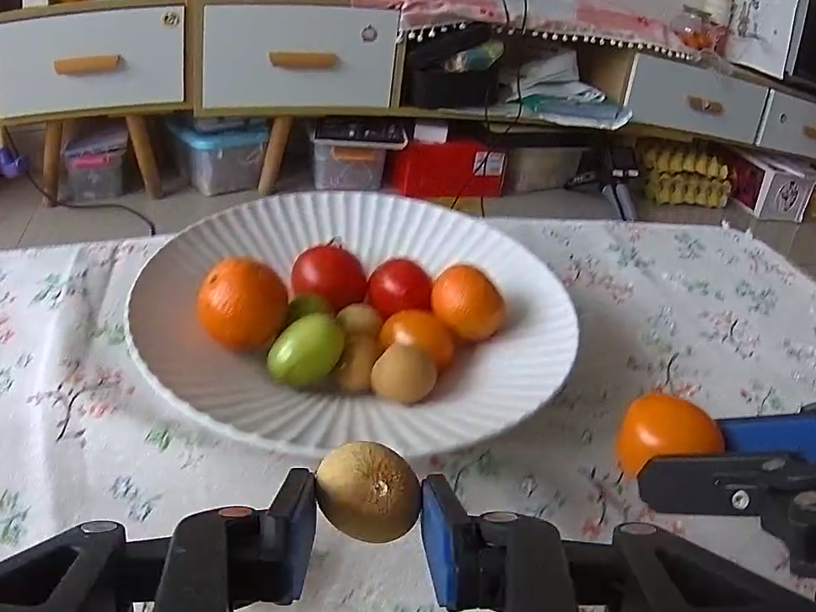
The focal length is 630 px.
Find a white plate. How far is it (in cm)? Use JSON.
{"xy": [521, 390], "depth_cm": 25.2}
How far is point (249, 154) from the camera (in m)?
1.195
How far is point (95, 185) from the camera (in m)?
1.143
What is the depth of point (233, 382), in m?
0.265
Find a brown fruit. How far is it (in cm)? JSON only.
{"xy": [369, 493], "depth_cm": 14.5}
